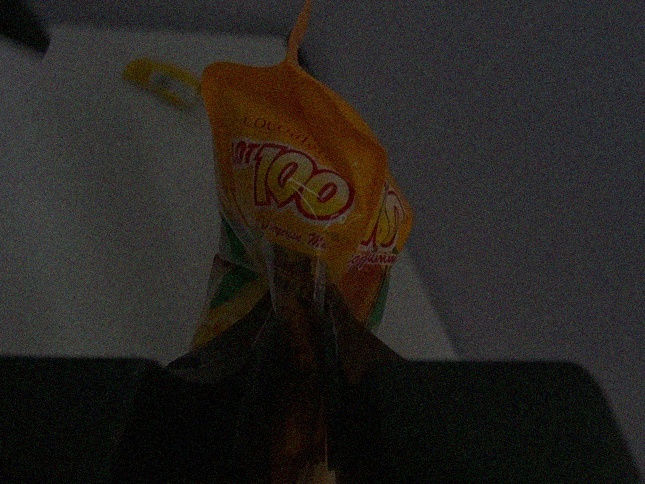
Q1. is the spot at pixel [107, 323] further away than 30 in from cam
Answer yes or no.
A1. no

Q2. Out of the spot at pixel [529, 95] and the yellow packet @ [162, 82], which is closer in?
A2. spot at pixel [529, 95]

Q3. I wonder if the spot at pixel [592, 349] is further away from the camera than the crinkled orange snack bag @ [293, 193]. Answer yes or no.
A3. yes

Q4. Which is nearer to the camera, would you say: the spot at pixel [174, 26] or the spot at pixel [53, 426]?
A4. spot at pixel [53, 426]

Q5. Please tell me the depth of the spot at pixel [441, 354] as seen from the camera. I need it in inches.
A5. 25.0

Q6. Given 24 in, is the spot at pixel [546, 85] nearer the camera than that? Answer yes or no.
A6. yes

